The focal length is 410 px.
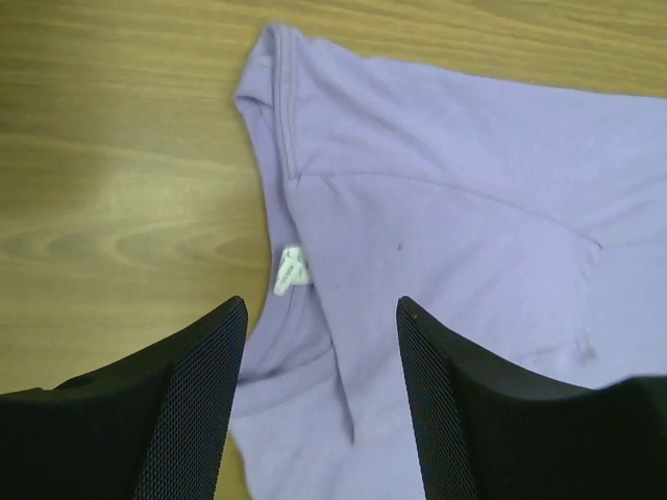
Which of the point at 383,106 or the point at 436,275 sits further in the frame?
the point at 436,275

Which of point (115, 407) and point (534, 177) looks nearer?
point (115, 407)

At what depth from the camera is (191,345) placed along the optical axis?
0.319 ft

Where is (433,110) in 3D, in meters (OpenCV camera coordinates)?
(0.064, -0.096, 0.270)

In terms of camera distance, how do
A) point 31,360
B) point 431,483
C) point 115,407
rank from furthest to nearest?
point 31,360
point 431,483
point 115,407

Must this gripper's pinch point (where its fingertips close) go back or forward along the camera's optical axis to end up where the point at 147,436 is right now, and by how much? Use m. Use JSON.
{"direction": "back", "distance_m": 0.078}

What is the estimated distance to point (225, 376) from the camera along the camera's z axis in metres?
0.119

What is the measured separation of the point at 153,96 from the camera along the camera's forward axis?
0.234 m

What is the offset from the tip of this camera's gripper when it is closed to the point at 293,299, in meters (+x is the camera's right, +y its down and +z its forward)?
(-0.022, 0.012, 0.116)

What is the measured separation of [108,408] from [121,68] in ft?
0.754

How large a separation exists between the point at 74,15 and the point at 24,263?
5.53 inches

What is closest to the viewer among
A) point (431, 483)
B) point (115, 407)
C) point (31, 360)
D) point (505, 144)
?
point (115, 407)

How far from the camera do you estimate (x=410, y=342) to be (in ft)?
0.396

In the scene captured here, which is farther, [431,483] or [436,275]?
[436,275]

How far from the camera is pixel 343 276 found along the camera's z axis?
0.270 m

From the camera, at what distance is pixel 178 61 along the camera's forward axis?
9.23 inches

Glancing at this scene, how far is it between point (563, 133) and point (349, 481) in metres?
0.294

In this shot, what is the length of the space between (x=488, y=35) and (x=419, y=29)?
0.050 metres

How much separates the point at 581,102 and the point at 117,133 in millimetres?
313

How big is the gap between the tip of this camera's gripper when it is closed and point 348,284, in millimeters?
123

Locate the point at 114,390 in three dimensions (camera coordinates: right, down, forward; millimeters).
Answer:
(-37, 22, 67)

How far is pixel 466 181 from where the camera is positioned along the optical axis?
0.922 feet

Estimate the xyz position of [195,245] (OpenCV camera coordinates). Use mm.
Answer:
(-86, -6, 248)

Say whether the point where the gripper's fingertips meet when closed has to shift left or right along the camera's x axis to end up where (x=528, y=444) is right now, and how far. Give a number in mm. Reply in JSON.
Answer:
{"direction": "right", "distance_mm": 31}

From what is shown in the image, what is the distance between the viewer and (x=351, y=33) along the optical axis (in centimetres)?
25.4

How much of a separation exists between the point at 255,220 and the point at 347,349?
10.6cm

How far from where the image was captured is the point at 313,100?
0.252 metres
